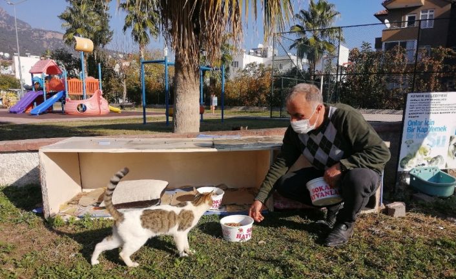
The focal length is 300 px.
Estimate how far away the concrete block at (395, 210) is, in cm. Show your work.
Edge pixels: (385, 208), (405, 208)
True span ≈ 22.2 cm
Apparent span = 405 - 385 = 20 px
Distance from the camera = focal length · true span / apparent span = 300 · 22.2 / 20 = 333.0 cm
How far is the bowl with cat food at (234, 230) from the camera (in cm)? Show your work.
Edge pixels: (219, 222), (253, 222)
True span ≈ 31.4 cm
Apparent span = 253 - 219 = 34 px
Distance from the camera = focal length · true span / apparent span = 300 · 31.4 / 34 = 277.1 cm
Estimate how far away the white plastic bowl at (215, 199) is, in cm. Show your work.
Edge pixels: (197, 191), (224, 191)
True span ≈ 31.3 cm
Apparent span = 224 - 197 = 27 px
Distance from the camera = focal length · true span / apparent span = 300 · 31.3 / 27 = 347.8 cm
